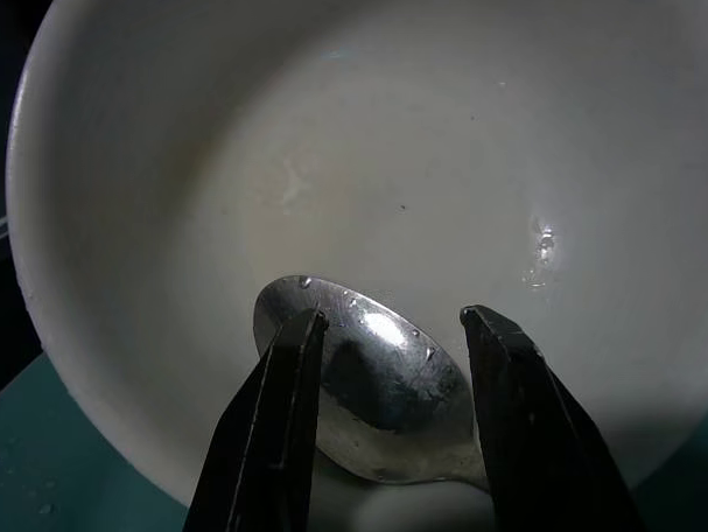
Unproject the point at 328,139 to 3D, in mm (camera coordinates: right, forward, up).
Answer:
(-7, 142, 38)

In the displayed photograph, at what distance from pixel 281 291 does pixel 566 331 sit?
0.263 ft

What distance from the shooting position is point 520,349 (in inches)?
3.35

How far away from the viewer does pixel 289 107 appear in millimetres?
140

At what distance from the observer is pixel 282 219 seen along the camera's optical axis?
140 millimetres

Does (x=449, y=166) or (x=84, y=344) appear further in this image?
(x=449, y=166)

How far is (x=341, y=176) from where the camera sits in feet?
0.468

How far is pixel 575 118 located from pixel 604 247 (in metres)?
0.038

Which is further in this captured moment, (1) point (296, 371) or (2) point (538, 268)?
(2) point (538, 268)

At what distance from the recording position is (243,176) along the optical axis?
0.138m

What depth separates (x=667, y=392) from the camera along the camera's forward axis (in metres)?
0.108

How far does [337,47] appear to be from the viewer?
0.135 meters

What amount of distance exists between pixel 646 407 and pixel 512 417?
5.0cm

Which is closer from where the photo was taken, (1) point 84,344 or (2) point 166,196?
(1) point 84,344

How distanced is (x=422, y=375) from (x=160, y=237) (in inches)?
2.96

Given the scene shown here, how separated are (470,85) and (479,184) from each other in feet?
0.096

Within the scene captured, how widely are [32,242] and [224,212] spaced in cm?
5.2

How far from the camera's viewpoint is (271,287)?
11.9 cm

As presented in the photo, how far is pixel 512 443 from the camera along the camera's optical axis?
8.1 centimetres

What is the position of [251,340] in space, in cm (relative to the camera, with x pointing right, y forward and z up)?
(-2.8, 12.9, -2.0)

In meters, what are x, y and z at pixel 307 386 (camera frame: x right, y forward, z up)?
(-0.008, 0.085, -0.022)
